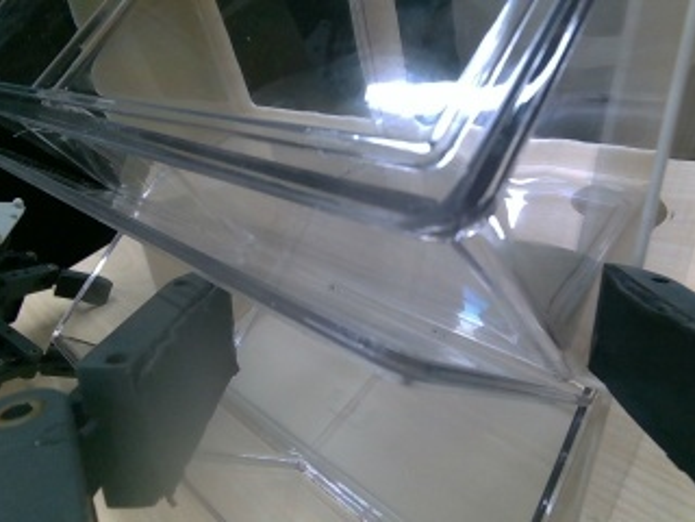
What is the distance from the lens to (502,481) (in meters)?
0.222

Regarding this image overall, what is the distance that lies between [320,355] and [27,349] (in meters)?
0.192

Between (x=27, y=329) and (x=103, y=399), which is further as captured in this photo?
(x=27, y=329)

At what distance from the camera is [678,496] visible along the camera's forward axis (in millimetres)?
198

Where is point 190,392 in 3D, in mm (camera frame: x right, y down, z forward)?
(-27, 23, 83)

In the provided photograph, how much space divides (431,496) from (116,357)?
20.0 cm

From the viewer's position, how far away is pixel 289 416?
0.283m

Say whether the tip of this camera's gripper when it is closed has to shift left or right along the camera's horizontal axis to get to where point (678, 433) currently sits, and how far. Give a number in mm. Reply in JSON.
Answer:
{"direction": "right", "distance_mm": 37}

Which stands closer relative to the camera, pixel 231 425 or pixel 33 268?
pixel 231 425

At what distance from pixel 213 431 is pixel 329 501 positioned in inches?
3.53

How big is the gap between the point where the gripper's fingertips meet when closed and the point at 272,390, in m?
0.214

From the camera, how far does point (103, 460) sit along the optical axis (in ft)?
0.232

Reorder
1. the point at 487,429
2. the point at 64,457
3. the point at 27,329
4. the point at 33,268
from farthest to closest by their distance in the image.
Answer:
the point at 27,329 → the point at 33,268 → the point at 487,429 → the point at 64,457

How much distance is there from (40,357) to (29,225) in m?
0.304

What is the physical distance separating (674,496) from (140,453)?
22.8 centimetres

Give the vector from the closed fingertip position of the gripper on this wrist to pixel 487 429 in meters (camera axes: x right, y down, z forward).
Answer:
(0.059, 0.082, 0.133)

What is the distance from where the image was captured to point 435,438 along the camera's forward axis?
249 mm

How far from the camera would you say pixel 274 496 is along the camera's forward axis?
0.814 ft

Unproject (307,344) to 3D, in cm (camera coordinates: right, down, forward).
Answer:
(-2.7, 5.7, 32.6)

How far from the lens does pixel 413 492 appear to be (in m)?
0.230

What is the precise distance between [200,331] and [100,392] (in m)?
0.020

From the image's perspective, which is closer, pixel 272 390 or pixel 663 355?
pixel 663 355

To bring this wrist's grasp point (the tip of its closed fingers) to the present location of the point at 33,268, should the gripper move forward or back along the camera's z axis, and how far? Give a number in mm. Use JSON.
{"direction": "forward", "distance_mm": 275}

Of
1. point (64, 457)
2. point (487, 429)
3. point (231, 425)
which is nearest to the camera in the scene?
point (64, 457)

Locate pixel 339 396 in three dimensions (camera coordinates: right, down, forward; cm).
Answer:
(-0.4, 8.2, 28.5)

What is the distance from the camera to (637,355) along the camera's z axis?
0.263 feet

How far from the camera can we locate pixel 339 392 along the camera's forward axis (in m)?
0.288
